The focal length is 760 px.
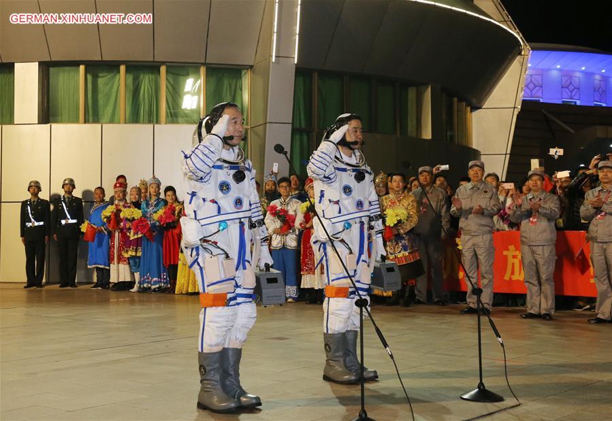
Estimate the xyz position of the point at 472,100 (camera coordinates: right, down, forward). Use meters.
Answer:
(5.41, -3.57, 24.80)

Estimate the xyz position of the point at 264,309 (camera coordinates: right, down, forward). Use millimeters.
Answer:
(-705, 1687, 12914)

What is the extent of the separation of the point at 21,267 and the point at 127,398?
14.1 meters

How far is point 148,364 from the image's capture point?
25.1 ft

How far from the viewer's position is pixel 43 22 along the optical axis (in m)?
18.7

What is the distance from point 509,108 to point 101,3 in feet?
44.7

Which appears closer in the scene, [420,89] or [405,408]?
[405,408]

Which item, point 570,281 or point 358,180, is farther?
point 570,281

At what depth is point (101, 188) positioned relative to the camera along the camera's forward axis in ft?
58.8

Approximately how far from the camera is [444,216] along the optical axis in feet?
46.3

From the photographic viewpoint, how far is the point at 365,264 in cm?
729

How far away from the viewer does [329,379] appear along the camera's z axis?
693 cm

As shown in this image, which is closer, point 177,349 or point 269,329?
point 177,349

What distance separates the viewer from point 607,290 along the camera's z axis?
436 inches

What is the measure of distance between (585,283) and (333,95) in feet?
32.3

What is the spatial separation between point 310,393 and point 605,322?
6355 millimetres

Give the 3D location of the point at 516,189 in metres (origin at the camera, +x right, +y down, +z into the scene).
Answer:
(3.73, -0.37, 13.48)

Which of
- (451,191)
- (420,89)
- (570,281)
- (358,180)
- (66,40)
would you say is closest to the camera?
(358,180)

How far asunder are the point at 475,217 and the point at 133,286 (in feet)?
28.0

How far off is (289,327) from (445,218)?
4.79 meters

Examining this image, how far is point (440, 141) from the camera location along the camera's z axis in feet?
73.6

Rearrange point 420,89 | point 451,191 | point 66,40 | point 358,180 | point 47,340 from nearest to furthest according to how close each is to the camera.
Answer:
point 358,180
point 47,340
point 451,191
point 66,40
point 420,89

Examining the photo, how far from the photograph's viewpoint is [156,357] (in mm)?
8086
